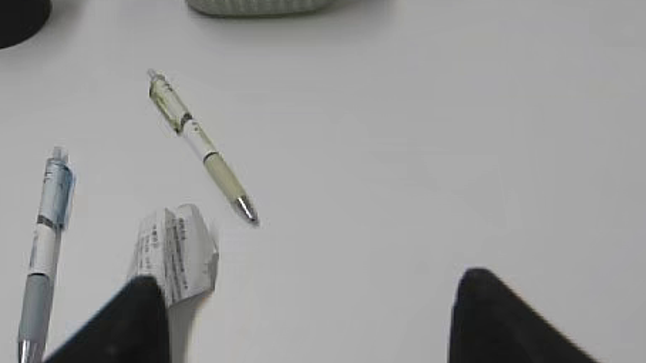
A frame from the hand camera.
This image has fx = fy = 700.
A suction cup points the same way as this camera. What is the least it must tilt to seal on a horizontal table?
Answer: 37 deg
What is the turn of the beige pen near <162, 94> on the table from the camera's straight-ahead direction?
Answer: 32 deg
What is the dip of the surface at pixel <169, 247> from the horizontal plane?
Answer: 71 deg
